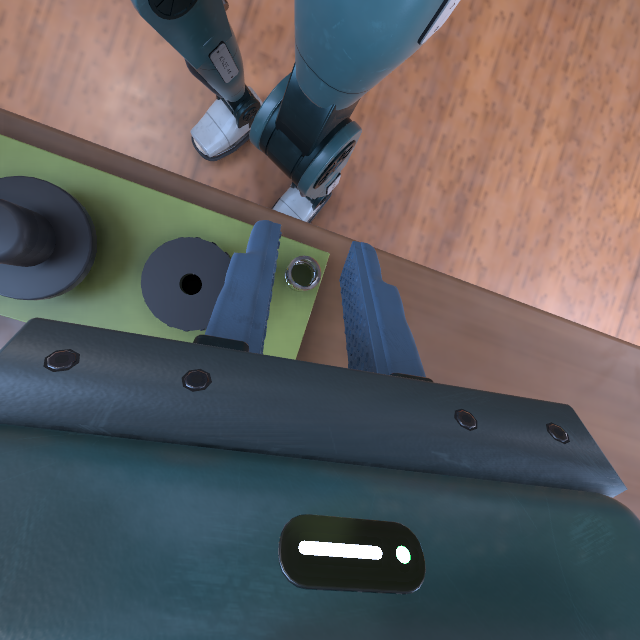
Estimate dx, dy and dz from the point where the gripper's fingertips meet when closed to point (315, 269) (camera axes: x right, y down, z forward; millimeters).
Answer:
(1, 4, 20)

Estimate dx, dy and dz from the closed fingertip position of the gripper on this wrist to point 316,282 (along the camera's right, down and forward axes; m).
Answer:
(0.002, 0.011, 0.015)

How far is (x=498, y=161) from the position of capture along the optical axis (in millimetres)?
1003

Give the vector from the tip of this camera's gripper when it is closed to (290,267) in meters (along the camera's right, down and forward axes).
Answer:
(-0.010, 0.004, 0.013)

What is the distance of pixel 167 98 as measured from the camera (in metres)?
0.852

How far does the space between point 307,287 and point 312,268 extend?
0.016 metres

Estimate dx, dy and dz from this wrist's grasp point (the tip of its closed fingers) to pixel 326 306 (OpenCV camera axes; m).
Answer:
(0.007, 0.021, 0.059)

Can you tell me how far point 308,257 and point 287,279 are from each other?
0.050 feet

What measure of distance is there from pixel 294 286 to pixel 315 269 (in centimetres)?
1.4

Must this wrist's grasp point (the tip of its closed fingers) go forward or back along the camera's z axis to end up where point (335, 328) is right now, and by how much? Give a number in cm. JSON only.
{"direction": "forward", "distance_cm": 6.1}

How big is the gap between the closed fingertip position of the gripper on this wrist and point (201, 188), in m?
0.088

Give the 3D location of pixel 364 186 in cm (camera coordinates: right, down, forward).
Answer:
(12.0, -35.9, 94.2)

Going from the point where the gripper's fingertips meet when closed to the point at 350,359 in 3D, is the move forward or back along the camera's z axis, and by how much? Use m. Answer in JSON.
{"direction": "back", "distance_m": 0.033}

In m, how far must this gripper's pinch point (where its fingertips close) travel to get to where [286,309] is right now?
0.045

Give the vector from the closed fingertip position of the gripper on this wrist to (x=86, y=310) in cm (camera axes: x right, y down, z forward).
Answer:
(-11.0, 2.4, 1.9)

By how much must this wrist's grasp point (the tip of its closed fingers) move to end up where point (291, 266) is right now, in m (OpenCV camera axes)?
(-0.010, 0.004, 0.013)

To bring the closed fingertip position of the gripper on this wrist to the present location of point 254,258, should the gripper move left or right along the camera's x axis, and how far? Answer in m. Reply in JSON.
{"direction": "left", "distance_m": 0.018}

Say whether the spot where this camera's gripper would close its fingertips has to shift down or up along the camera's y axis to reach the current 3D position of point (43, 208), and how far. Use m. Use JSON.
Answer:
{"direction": "up", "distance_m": 0.018}

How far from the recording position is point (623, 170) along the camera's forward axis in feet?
3.520

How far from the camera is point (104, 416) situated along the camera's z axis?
50 mm
